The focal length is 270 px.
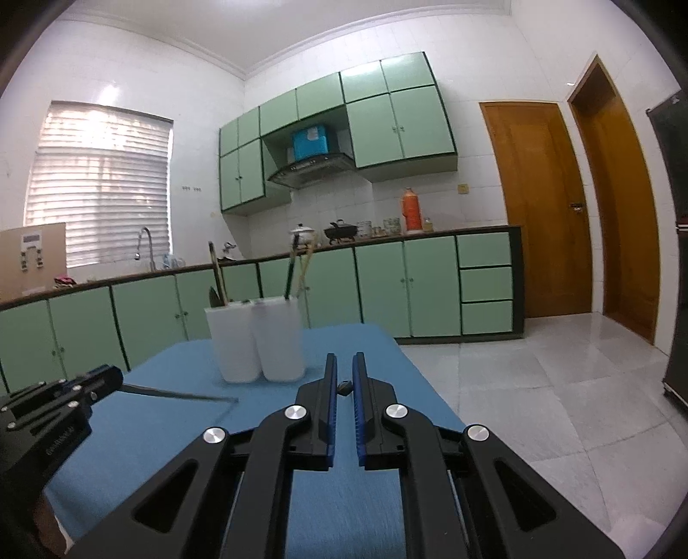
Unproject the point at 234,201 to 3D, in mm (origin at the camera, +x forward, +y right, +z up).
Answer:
(2446, -1130, 942)

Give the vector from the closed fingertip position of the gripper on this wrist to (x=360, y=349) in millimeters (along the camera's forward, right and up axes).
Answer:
(346, 30, -67)

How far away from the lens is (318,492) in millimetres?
159

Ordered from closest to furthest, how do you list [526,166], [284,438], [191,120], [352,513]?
[284,438], [352,513], [526,166], [191,120]

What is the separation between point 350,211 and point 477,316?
1.506 meters

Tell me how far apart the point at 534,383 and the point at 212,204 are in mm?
3052

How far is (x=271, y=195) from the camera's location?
236.8 centimetres

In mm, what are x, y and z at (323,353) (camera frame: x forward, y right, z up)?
(481, -38, -112)

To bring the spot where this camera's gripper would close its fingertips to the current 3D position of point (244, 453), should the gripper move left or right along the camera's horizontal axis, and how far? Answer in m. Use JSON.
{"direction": "left", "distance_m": 0.030}

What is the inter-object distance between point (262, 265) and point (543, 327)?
8.073ft

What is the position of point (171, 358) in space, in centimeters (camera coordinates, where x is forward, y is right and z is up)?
(51.2, -40.6, -15.4)

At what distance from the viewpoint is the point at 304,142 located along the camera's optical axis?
2.192m

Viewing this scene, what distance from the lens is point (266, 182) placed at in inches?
90.50

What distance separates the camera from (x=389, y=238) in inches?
71.02

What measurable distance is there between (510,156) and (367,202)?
56.60 inches

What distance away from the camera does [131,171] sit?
1.521m

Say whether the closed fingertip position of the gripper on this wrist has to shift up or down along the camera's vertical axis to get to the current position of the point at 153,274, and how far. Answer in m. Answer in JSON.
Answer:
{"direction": "up", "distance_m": 0.154}

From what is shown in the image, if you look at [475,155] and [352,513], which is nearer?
[352,513]

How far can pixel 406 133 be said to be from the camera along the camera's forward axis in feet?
5.558

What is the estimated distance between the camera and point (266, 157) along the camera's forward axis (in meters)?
2.298

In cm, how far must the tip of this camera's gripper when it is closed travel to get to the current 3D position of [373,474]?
11.9

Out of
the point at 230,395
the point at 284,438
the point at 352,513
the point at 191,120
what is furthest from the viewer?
the point at 191,120

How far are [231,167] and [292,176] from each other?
0.797 meters

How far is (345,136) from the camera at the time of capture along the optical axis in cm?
234.7

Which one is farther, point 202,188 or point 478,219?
point 202,188

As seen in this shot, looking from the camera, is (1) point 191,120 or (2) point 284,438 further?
(1) point 191,120

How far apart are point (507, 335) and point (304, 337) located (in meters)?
1.582
